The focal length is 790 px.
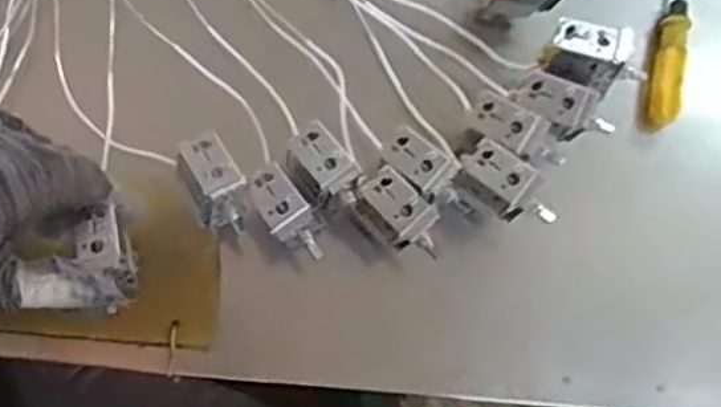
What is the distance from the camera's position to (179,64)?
520 mm

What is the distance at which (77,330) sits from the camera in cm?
44.3

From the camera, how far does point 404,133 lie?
0.437m

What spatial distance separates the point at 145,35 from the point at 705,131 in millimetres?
363

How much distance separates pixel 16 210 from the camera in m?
0.349

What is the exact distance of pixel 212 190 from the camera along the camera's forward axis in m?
0.408

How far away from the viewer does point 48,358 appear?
1.441 feet

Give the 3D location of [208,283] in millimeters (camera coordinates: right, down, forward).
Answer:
(-94, 47, 467)

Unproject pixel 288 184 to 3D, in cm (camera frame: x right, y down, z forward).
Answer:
(-4.1, -1.0, 41.4)

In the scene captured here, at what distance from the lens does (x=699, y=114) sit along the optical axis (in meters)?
0.550

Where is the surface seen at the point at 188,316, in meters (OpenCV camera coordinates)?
(-0.105, 0.067, 0.463)

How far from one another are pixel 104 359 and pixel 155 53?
204 millimetres

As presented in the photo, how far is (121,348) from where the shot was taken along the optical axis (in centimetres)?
44.6

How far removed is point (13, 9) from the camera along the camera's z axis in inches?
18.52
